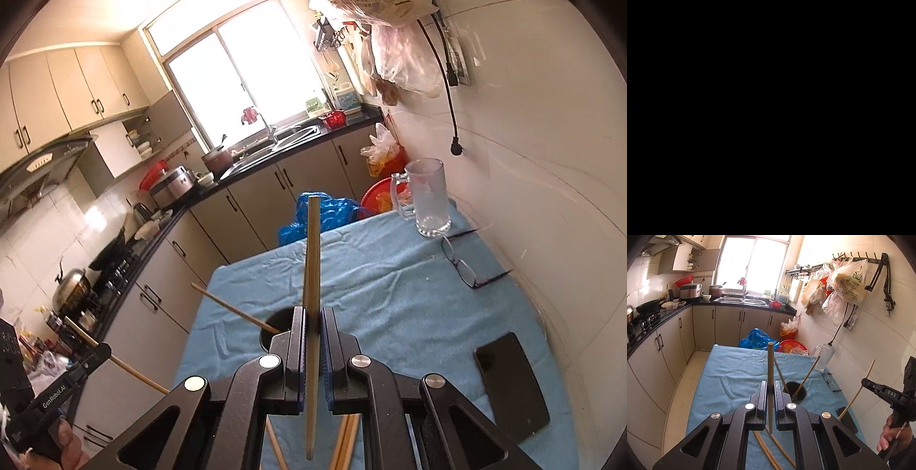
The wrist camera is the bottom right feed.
Of the two, the blue cloth near (735,376) and the surface at (720,319), the farther is the surface at (720,319).
The depth of the dark grey holder cup near (798,395) is 0.36 m.
From the viewpoint of this photo, the surface at (691,359) is 1.34 m away.
The segment joining the surface at (818,400) and the blue cloth near (735,376) has a length of 0.38 m.
